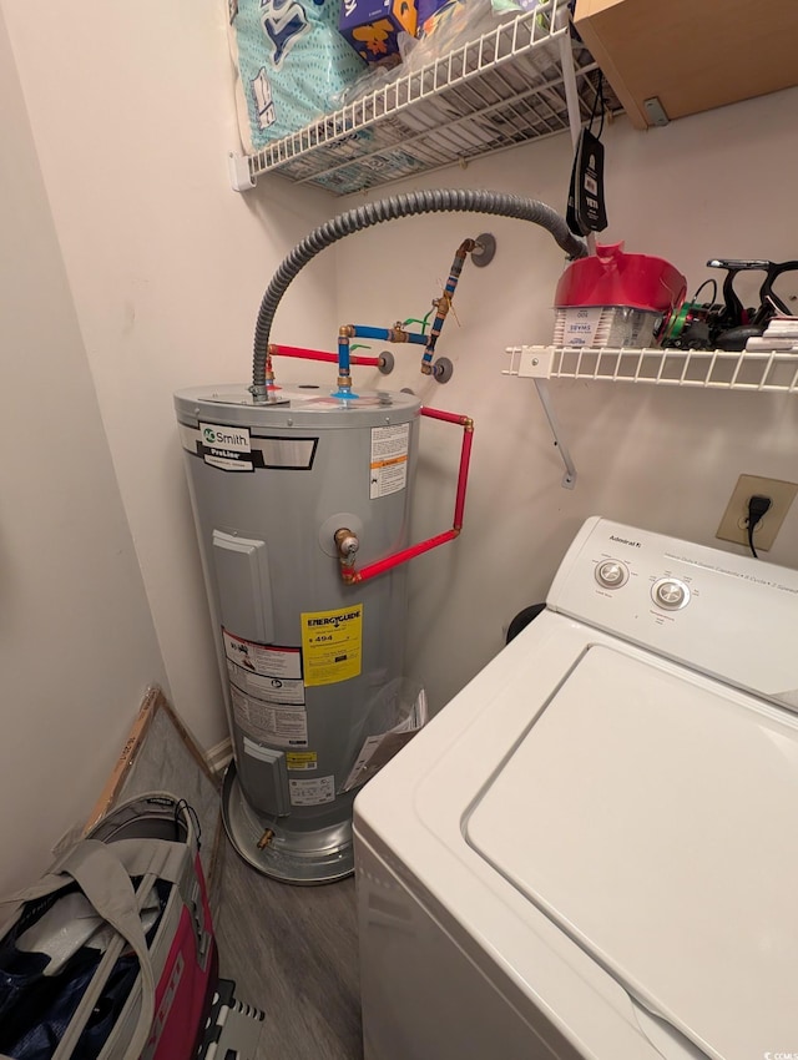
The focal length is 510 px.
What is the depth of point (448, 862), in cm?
70.2
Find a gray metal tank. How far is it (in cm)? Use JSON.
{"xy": [298, 602], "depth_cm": 122.3}
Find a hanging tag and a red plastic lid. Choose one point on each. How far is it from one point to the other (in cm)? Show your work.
Hanging tag: pixel (590, 185), depth ≈ 100.2 cm
Red plastic lid: pixel (621, 281), depth ≈ 91.9 cm
Gap across the image ≈ 23.0 cm
Depth gap = 100.2 - 91.9 = 8.3 cm
Straight-line distance = √(gap across the image² + depth gap²) = √(23.0² + 8.3²) = 24.5 cm
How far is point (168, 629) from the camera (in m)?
1.63
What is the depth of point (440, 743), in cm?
84.4
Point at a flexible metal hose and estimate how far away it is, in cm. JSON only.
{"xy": [392, 213], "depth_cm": 100.0}
